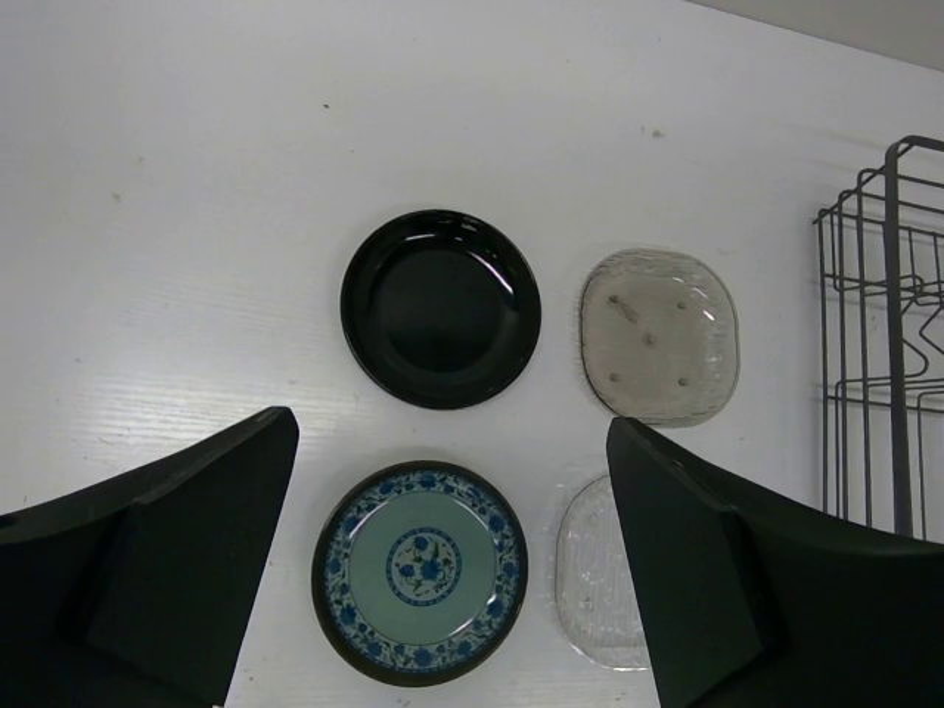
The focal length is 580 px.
Operator: Could you work out how far sideways the hand must move to line up with the dish rack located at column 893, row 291, in inches? Roughly is fine. Leave out the unit. Count right as positive.
Robot: 12
Operator: How far away along the pointing direction is the blue-green patterned plate located at column 421, row 553 from the gripper fingertips, in inches? Roughly is fine. Leave out the unit.
Robot: 3
Operator: Estimate the camera's range to the black plate located at column 440, row 301. Report lengths in inches. Roughly is fine. Leave out the unit.
Robot: 17
Operator: Measured only along the gripper's pointing direction, how far away from the fingertips is the dish rack, in inches? Roughly is fine. Leave out the unit.
Robot: 9
Operator: From the wrist camera, does the black plate located at column 440, row 301 show up left or right of the gripper?
Robot: left
Operator: Is the blue-green patterned plate located at column 421, row 553 found on the right side of the jaws from the camera's view? (Y/N)
Robot: N.
